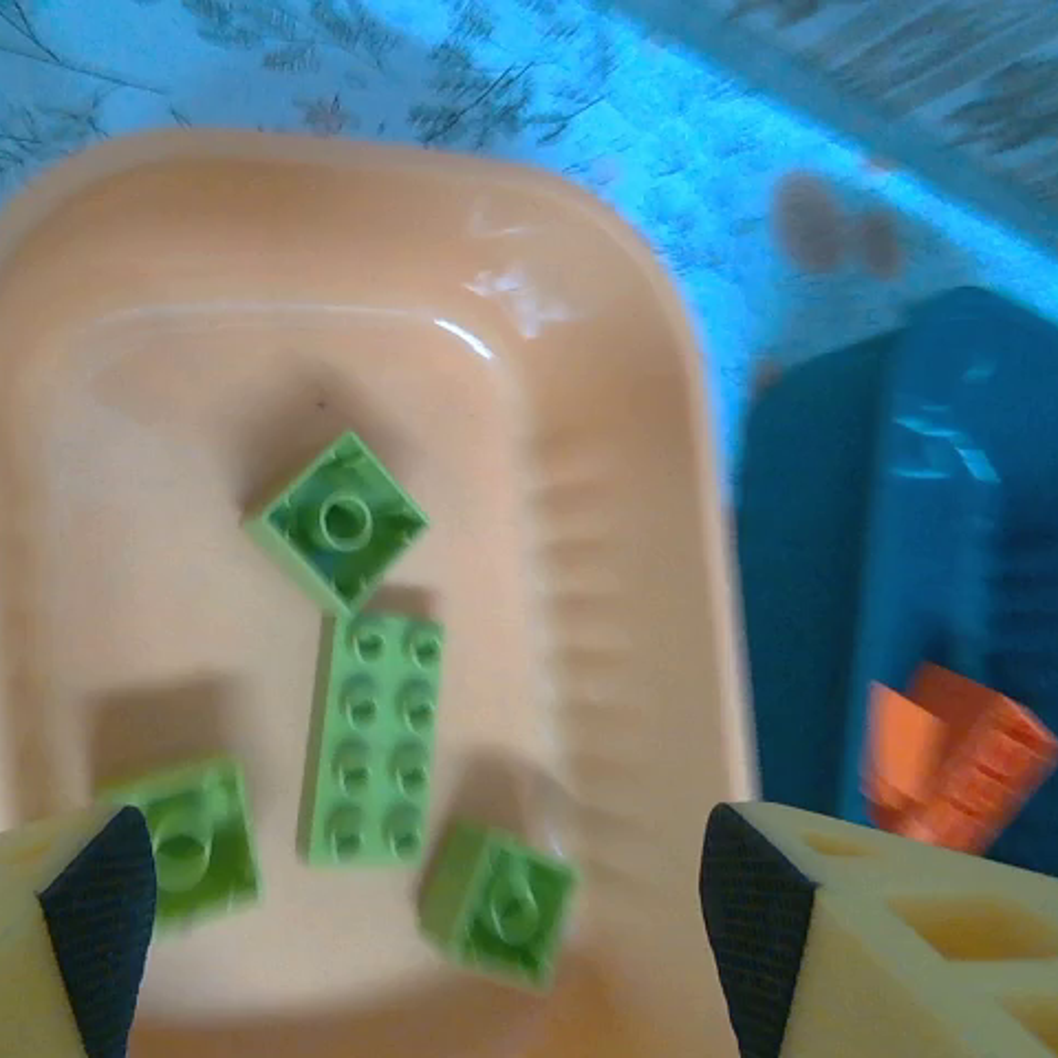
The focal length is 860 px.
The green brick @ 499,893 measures 4 cm across.
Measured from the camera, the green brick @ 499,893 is 22 cm away.
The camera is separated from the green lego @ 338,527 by 21 cm.
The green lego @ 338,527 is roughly 3 cm across.
